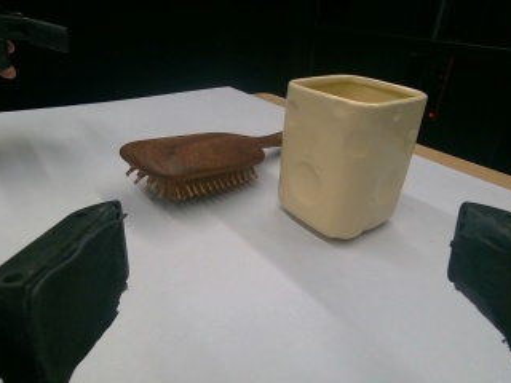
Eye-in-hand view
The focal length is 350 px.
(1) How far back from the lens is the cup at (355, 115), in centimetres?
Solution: 22
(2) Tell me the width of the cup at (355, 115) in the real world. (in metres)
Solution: 0.10
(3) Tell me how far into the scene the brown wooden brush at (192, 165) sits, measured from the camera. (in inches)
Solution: 11
